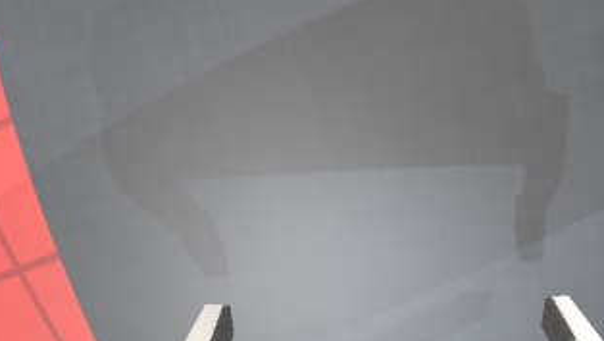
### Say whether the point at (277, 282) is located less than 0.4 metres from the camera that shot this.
yes

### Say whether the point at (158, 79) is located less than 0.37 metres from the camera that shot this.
yes

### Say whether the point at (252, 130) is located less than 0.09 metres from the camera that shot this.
no

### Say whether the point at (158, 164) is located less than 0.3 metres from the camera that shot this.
yes

